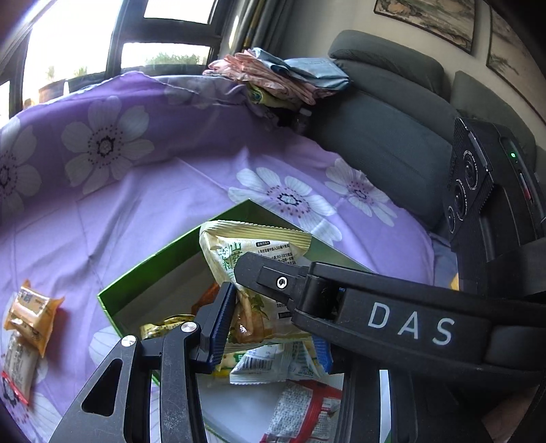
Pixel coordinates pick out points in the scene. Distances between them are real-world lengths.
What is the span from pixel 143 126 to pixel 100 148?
0.388 ft

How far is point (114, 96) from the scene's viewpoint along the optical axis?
1.011ft

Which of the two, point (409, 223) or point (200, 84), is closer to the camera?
point (200, 84)

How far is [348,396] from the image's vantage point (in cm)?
4.9

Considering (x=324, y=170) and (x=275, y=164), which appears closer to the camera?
(x=275, y=164)

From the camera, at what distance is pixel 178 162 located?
15.98 inches

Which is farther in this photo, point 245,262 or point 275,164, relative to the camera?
point 275,164

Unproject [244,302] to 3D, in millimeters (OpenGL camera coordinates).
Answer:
(-13, -35, -102)

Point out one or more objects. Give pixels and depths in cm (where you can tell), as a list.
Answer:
- yellow-green snack bag (265, 314): 10.1 cm
- green box (150, 266): 16.4 cm
- orange-wrapped snack (32, 315)
- grey sofa (392, 130): 58.4 cm
- red-ended bar (15, 371)

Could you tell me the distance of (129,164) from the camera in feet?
1.204

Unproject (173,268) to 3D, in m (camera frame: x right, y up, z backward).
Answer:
(-0.098, -0.036, -0.193)

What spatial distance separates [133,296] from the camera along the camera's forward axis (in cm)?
15.7

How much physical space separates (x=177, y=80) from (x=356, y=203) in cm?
56.9

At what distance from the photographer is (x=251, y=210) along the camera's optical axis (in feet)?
0.840

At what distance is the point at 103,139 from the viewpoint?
1.091 feet

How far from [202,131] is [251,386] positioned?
0.517 m

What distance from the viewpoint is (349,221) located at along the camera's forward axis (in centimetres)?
42.4
